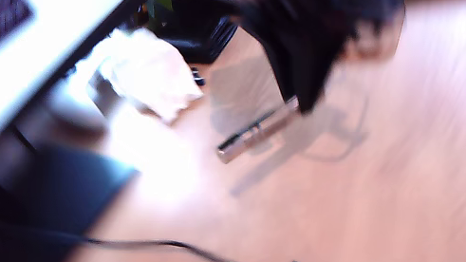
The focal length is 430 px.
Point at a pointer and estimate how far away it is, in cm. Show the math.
Location: (258, 134)
Edge pixels: (219, 157), (297, 105)
Size in the image = sqrt((297 - 219)^2 + (157 - 105)^2) = 94 px
True size ≈ 6.7 cm
Depth = focal length * true size / size in the image = 430 * 6.7 / 94 = 30.6 cm
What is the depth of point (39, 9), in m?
0.405
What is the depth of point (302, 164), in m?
0.403
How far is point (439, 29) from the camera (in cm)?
38.6
